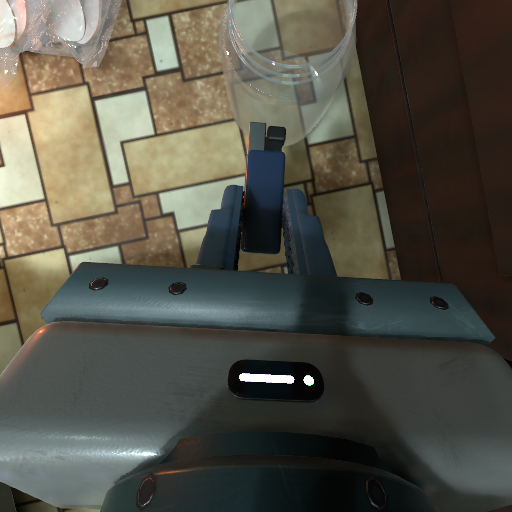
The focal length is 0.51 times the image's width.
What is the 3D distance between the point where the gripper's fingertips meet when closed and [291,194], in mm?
19

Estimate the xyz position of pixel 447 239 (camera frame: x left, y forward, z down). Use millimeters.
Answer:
(-174, 247, -15)

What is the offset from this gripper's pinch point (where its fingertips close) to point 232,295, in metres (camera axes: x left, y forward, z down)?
(0.011, -0.089, 0.042)

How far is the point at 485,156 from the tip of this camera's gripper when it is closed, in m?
0.160

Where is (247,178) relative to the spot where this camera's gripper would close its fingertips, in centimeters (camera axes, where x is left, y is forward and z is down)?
(1.0, 0.2, -1.5)

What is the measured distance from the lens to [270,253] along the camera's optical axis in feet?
0.526

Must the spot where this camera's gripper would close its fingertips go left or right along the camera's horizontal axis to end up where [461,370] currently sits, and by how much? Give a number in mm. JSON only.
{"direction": "right", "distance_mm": 40}

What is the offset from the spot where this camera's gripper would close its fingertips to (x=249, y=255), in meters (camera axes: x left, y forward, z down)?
(0.013, 0.183, 0.031)

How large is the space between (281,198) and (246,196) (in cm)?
2.1

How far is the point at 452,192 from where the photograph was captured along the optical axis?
0.229m

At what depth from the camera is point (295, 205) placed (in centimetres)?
13.9

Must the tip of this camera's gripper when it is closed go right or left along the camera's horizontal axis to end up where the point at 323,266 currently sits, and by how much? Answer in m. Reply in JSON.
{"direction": "right", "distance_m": 0.021}

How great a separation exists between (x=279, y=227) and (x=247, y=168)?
0.134 ft

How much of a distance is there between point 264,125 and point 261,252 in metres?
0.078

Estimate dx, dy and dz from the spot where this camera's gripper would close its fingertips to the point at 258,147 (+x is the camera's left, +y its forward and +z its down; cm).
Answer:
(0.3, 0.4, -3.4)

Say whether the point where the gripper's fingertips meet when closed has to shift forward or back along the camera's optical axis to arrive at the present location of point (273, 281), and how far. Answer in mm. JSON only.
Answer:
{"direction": "back", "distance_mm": 84}

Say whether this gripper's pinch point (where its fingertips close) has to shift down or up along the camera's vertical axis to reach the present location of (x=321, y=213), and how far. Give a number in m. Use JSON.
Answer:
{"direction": "up", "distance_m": 0.022}

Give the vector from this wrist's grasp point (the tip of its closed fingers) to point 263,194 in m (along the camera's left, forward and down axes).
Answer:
(0.000, 0.001, -0.005)

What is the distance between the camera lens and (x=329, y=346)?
0.061 m

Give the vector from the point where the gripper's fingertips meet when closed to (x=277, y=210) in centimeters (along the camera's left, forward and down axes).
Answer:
(-0.8, 0.0, 0.5)
